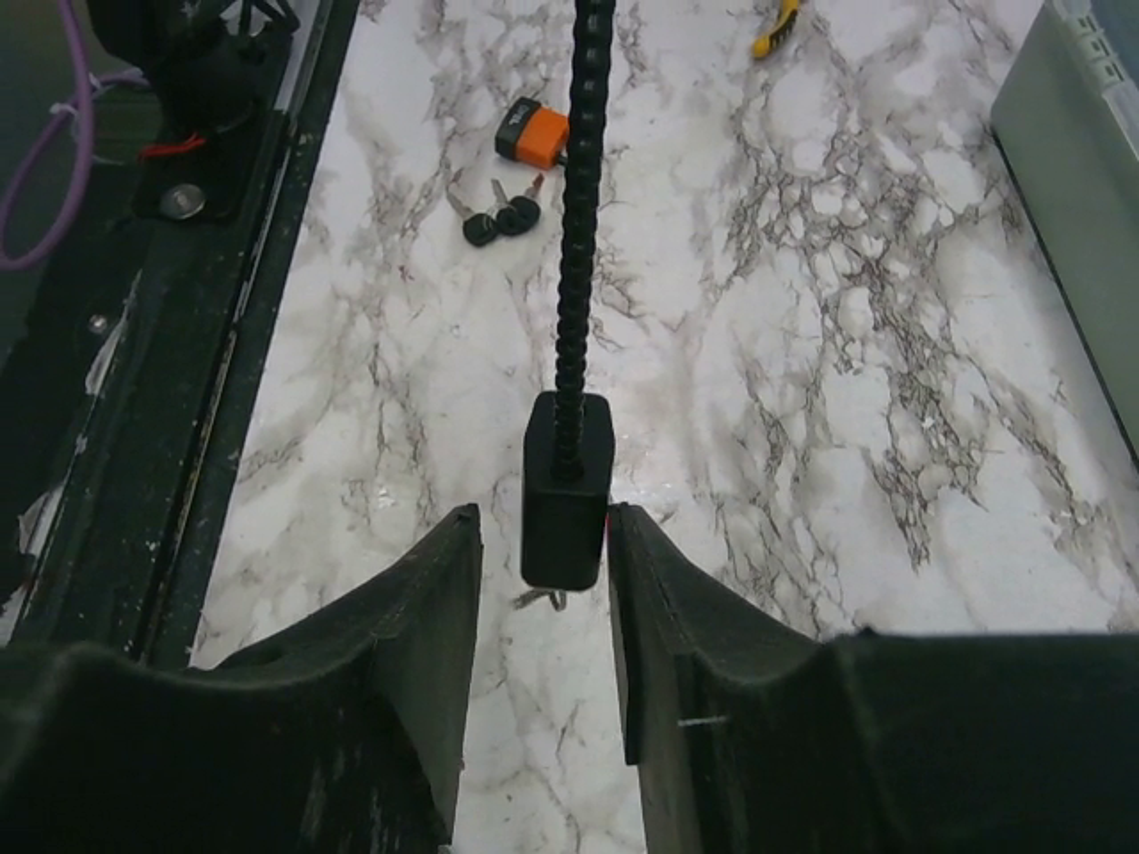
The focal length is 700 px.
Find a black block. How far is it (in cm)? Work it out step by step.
Location: (563, 515)
Opposite edges: (524, 487), (607, 495)
Apparent size = sqrt((607 - 524)^2 + (495 - 487)^2) = 83 px
True size: about 1.6 cm
Depth = focal length * true size / apparent size = 700 * 1.6 / 83 = 13.5 cm
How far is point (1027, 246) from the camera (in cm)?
46.7
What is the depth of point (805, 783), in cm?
3.4
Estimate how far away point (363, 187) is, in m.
0.48
